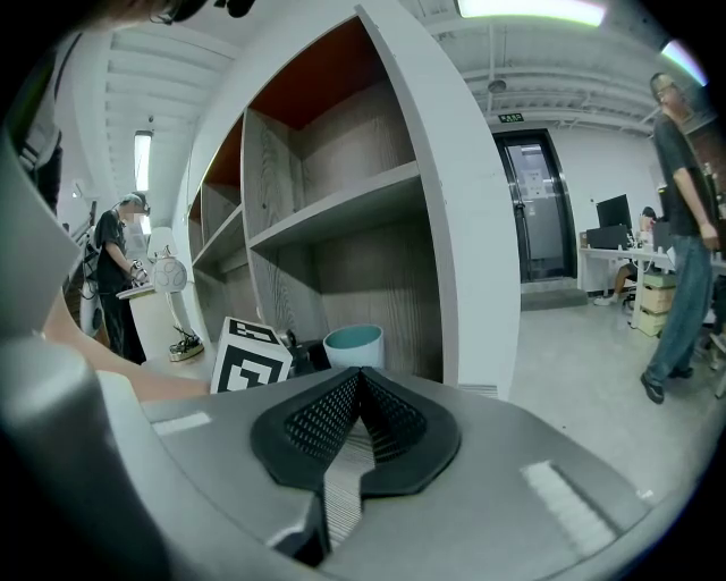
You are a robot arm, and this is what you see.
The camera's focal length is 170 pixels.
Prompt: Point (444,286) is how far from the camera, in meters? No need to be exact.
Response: Somewhere near 0.11 meters.

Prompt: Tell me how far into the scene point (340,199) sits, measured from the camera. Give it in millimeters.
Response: 135 millimeters from the camera.

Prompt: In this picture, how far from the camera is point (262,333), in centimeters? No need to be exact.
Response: That's 17 centimeters.

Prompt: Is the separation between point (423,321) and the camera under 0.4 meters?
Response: yes

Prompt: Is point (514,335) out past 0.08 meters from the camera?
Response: yes

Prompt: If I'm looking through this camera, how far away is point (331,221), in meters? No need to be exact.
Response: Point (331,221) sits about 0.19 meters away.

